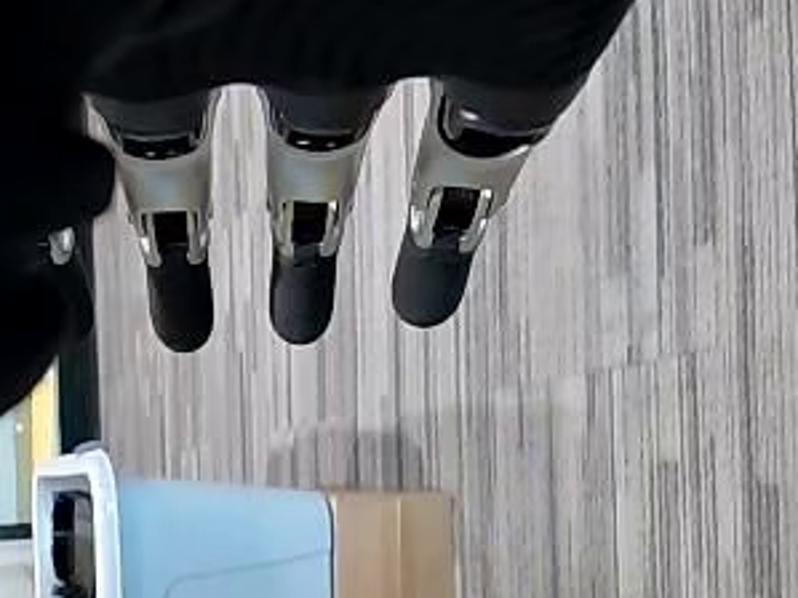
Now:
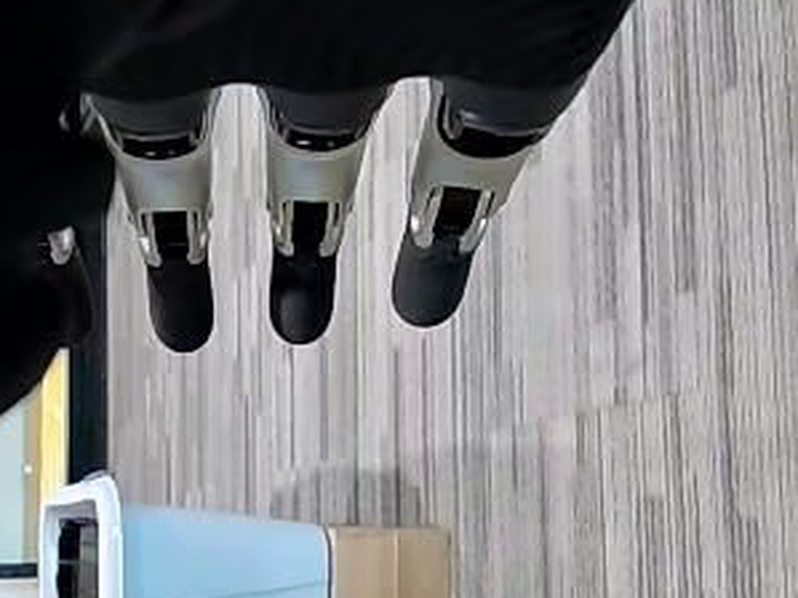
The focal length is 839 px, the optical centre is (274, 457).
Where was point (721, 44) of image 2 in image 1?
out of view
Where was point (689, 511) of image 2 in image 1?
[705, 475]
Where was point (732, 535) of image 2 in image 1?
[750, 501]
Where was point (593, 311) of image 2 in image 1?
[605, 263]
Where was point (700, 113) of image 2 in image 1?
[720, 49]
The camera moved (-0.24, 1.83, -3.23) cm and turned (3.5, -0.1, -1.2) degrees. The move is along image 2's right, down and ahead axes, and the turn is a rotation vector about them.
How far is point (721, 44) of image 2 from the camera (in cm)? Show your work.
Same point in image 1: out of view, so can't triangulate
Depth ≈ 66.1 cm
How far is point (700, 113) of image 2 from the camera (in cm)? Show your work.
Same point in image 1: (720, 49)
Lens distortion: small
Without the rotation = (720, 49) rotated by (-3.5, 0.1, 1.2) degrees = (718, 119)
Disparity in x = 718 - 700 = 18 px
Pixels from centre = 718 - 274 = 444 px
Depth = (focal length × move right - pixels from centre × move ahead) / disparity = (839 × (-0.24) - 444 × (-3.23)) / 18 = (-201.36 - (-1434.12)) / 18 = 1232.76 / 18 = 68.5 cm
